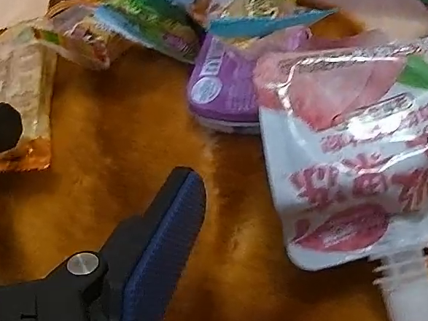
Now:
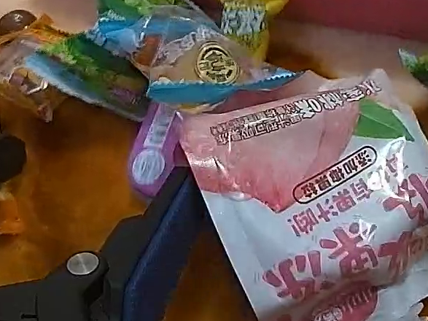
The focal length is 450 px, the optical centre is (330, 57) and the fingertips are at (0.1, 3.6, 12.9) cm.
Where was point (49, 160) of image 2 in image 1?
[109, 105]
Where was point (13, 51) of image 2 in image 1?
[74, 13]
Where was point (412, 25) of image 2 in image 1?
out of view
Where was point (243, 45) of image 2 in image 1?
out of view
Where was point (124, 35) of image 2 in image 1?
out of view
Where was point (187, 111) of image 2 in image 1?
[238, 46]
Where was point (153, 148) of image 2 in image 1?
[209, 75]
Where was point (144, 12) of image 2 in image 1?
out of view
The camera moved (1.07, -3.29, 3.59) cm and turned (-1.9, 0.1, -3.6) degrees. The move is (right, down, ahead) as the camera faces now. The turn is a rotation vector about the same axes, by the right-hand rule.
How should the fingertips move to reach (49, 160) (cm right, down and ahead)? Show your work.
Same point in image 1: (109, 105)
Lens distortion: too large to triangulate
Depth ≈ 15.5 cm
Right of the camera ≈ -11.5 cm
Down from the camera ≈ 4.2 cm
Offset = (right, down, depth) - fingertips = (-11.5, 4.2, 15.5) - (0.1, 3.6, 12.9) = (-11.6, 0.6, 2.6) cm
Is that point where the fingertips would close? no
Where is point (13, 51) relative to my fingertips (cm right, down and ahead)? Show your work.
Same point in image 1: (74, 13)
Lens distortion: too large to triangulate
Depth ≈ 15.6 cm
Right of the camera ≈ -13.5 cm
Down from the camera ≈ -0.3 cm
Offset = (right, down, depth) - fingertips = (-13.5, -0.3, 15.6) - (0.1, 3.6, 12.9) = (-13.6, -3.9, 2.7) cm
Is that point where the fingertips would close? no
